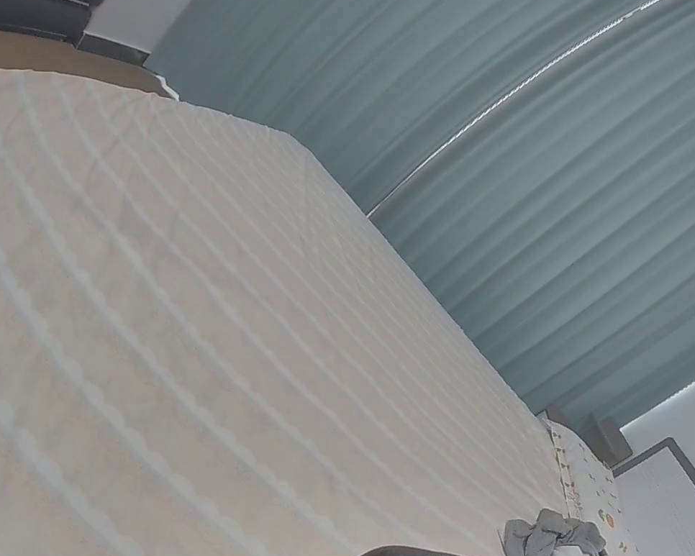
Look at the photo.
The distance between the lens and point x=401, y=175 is 174 centimeters.
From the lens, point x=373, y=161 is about 178 centimeters away.
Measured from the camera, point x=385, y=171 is 177 centimeters away.
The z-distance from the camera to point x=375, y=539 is 38 centimeters.
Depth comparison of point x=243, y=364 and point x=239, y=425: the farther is point x=243, y=364.
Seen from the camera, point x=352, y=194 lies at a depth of 184 centimeters.
